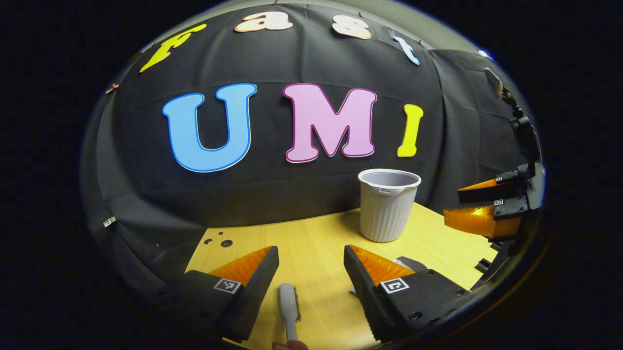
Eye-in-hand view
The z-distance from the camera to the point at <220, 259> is forty-three centimetres.
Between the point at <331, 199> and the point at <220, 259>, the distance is fifty-four centimetres.
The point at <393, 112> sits fifty-seven centimetres from the camera.
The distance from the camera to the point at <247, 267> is ten centimetres.
